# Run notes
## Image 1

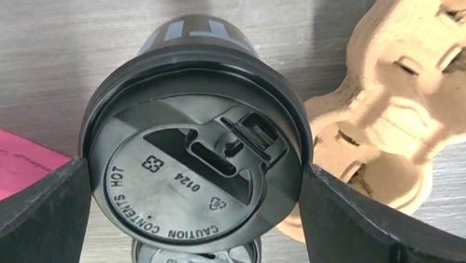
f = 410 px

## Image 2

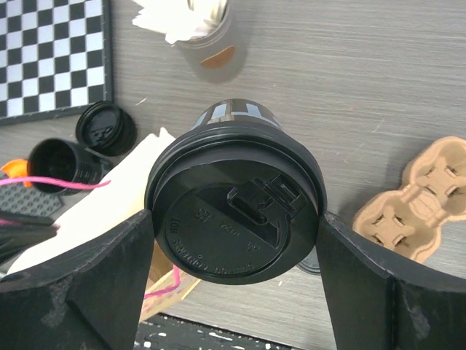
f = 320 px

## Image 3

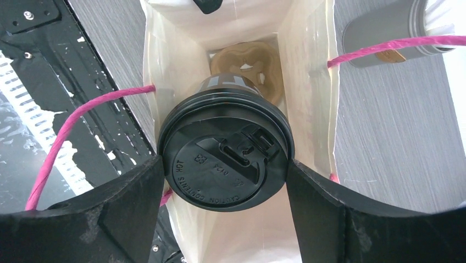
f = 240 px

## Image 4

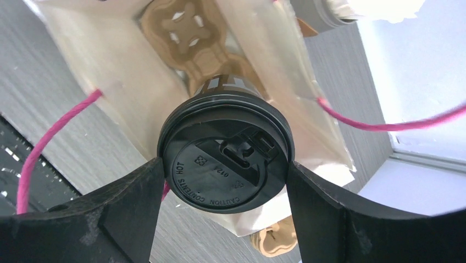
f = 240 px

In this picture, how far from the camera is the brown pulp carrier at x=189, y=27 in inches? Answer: 13.1 in
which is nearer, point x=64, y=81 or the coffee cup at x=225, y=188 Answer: The coffee cup at x=225, y=188
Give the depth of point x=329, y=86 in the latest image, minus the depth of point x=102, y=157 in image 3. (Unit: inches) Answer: 8.2 in
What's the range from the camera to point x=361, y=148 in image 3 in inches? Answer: 21.0 in
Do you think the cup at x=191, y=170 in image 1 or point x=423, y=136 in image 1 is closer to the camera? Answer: The cup at x=191, y=170 in image 1
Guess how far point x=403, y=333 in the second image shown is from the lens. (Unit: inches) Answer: 2.6 in
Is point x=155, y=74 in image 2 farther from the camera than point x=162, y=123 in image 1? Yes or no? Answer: Yes
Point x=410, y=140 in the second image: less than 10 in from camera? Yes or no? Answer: No
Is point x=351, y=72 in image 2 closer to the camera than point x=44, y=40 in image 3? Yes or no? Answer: No
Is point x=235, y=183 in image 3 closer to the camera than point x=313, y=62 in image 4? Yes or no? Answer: Yes
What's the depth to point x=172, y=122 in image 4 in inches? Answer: 5.4 in
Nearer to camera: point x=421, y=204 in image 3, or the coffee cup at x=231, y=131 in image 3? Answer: The coffee cup at x=231, y=131 in image 3
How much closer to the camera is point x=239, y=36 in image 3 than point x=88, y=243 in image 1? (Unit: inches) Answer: 3.3 in
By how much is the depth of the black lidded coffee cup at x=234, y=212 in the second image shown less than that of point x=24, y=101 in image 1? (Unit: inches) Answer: 7.4 in
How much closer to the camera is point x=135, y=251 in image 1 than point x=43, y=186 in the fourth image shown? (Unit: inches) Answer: 2.3 in
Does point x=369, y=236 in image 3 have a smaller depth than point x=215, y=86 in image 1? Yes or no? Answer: Yes
